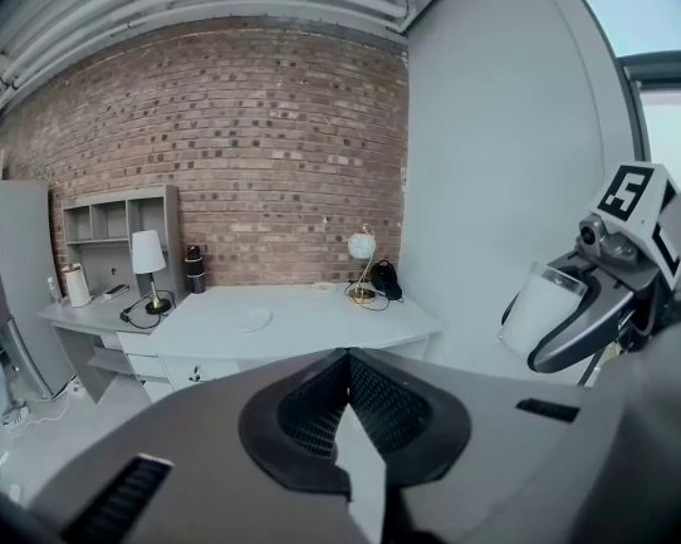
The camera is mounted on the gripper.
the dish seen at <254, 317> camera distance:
75.0cm
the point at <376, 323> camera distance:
78.9cm
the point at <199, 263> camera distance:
85.9cm
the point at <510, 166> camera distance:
45.7cm
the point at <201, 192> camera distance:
83.9cm
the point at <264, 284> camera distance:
109.1cm
